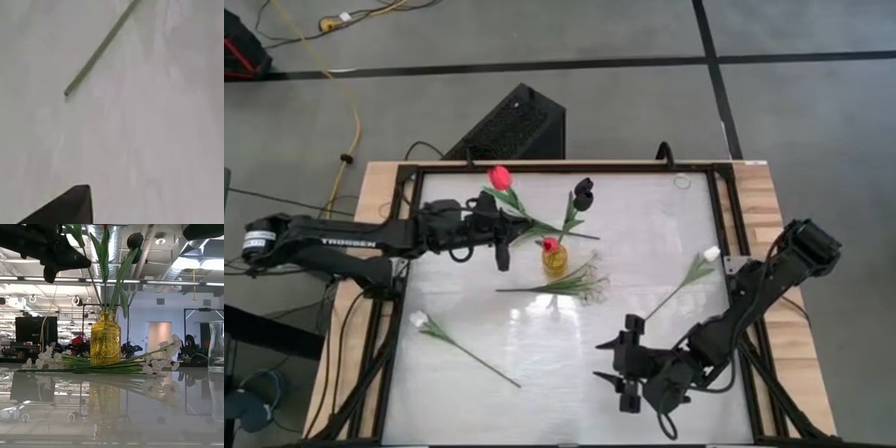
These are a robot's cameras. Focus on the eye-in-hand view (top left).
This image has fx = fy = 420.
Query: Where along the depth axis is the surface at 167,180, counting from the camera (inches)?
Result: 11.1
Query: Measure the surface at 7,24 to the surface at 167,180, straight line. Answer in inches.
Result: 8.3
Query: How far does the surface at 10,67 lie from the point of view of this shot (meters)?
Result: 0.353
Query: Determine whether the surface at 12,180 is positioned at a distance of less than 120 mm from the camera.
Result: nope
